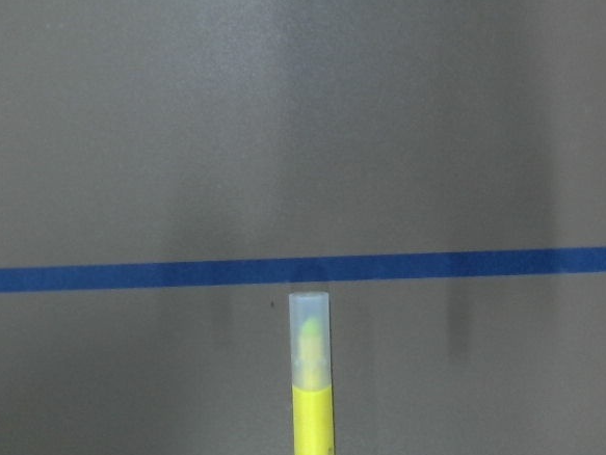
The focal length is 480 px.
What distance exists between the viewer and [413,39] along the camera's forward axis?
0.630ft

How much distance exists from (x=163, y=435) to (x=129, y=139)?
0.403 ft

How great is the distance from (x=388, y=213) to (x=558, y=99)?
81 millimetres

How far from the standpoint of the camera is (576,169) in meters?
0.192

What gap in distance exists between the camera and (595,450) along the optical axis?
19.4 cm

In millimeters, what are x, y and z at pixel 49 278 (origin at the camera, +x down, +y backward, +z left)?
(21, -196, 105)

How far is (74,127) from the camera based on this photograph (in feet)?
0.638

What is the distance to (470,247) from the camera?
0.193m

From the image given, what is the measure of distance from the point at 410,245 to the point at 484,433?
8.2cm

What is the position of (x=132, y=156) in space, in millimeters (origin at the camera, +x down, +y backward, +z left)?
(-29, -194, 70)

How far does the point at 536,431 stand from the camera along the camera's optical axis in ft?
0.638

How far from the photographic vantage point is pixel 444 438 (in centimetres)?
19.5

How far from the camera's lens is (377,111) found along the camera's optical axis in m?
0.193

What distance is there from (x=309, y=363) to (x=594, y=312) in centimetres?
11.6

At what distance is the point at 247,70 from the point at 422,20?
0.238ft

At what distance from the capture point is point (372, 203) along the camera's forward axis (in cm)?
19.3

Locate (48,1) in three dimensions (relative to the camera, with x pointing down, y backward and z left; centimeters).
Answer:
(-9.3, -19.4, 10.4)

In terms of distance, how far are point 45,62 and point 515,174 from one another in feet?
0.642
